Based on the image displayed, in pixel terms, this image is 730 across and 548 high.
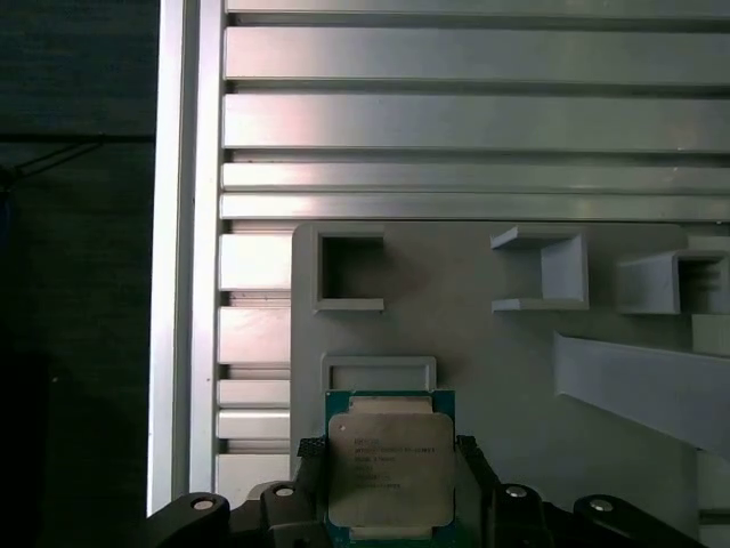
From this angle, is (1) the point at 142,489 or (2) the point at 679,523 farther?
(1) the point at 142,489

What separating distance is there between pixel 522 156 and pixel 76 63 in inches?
50.12

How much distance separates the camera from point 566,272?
0.216 metres

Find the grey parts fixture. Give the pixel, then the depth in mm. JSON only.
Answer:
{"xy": [478, 343], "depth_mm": 241}

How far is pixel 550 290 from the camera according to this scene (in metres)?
0.234

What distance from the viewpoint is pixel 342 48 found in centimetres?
25.8

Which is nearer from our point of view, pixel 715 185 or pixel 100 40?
pixel 715 185

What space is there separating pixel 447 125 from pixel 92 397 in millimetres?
1114

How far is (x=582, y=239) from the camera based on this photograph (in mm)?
206

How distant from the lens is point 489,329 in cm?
24.2

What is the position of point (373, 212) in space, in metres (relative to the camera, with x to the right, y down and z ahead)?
(0.006, -0.036, 0.252)

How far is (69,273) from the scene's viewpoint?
3.538ft

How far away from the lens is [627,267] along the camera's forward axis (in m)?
0.236

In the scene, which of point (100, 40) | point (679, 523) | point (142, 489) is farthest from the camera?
point (100, 40)

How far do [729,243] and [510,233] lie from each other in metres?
0.142

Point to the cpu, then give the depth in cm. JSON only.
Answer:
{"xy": [389, 462], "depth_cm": 15.1}

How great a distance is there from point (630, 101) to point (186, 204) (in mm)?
260

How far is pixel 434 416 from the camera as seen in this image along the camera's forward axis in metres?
0.153

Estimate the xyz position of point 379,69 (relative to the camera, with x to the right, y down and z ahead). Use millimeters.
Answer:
(9, -119, 257)
